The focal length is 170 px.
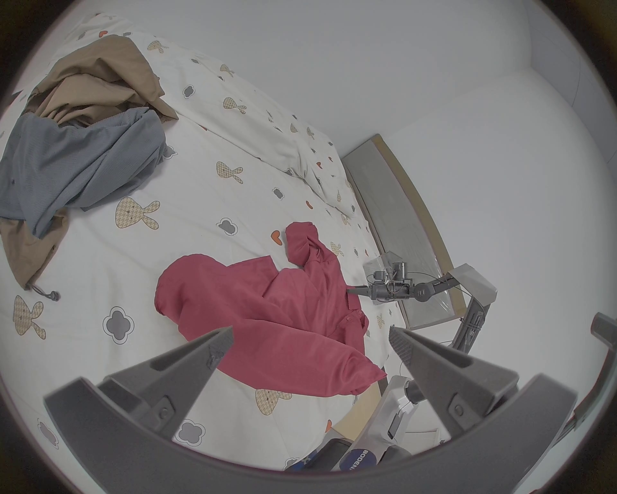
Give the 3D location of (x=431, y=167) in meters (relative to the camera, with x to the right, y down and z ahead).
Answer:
(0.949, -0.614, 1.024)

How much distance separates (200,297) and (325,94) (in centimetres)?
119.7

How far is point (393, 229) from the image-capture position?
107.6cm

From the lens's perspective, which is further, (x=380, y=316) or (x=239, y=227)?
(x=380, y=316)

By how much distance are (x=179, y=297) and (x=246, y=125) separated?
0.539m

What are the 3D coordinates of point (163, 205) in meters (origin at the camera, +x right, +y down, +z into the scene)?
(-0.264, -0.076, 0.241)

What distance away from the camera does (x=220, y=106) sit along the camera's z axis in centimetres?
38.3

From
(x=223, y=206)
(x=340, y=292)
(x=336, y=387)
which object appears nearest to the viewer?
(x=336, y=387)

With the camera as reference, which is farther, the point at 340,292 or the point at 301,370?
the point at 340,292

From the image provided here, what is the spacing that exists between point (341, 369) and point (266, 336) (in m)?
0.172

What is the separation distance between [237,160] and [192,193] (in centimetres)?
20.7

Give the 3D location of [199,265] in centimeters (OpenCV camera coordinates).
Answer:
(-15.1, 2.5, 20.4)

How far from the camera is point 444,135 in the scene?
0.934m

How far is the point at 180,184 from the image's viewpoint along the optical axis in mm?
280

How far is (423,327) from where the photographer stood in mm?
896

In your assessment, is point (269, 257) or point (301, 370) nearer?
point (301, 370)

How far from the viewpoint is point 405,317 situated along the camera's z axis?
0.962m

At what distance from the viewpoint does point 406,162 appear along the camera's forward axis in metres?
1.151

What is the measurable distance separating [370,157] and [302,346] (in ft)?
4.628

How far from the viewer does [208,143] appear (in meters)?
0.374

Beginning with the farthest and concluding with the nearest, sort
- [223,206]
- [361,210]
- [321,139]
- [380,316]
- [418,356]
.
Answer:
1. [361,210]
2. [321,139]
3. [380,316]
4. [223,206]
5. [418,356]

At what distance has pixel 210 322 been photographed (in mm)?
184

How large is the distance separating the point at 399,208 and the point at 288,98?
1.001 metres
